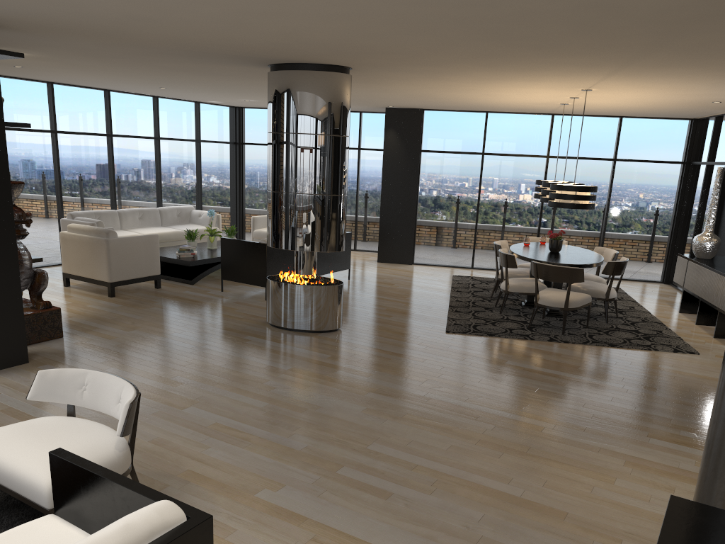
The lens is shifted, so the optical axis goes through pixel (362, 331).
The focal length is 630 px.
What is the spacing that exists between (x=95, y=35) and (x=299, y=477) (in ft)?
13.1

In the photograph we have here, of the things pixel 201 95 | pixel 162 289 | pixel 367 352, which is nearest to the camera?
pixel 367 352

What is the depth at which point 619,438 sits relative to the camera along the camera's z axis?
4.54 meters

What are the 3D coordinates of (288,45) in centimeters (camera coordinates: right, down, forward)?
(-61, -236, 516)

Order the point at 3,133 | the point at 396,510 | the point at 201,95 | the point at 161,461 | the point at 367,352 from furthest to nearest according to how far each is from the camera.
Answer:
the point at 201,95 > the point at 367,352 > the point at 3,133 > the point at 161,461 > the point at 396,510

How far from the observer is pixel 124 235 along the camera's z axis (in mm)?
9812

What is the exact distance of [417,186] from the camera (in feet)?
36.7

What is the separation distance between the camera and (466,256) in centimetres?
1146

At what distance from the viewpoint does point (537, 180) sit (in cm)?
905

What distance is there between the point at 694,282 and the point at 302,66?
5696mm

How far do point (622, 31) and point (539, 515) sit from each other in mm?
3084

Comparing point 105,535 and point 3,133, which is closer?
point 105,535

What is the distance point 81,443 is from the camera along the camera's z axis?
3100mm

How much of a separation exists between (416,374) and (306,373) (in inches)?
39.5

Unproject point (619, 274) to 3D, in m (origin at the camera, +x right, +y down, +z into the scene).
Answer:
(3.19, -0.71, 7.76)

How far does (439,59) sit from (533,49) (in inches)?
37.2

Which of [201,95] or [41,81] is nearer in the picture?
[41,81]

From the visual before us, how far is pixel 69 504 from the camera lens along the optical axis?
2369 mm

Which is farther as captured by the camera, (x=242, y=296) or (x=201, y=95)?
(x=201, y=95)

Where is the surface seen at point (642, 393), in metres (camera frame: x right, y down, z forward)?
(2.46, 0.54, 5.49)

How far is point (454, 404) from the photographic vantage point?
16.5 feet

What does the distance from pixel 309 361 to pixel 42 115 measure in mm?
6499

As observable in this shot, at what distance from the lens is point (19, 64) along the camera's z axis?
290 inches
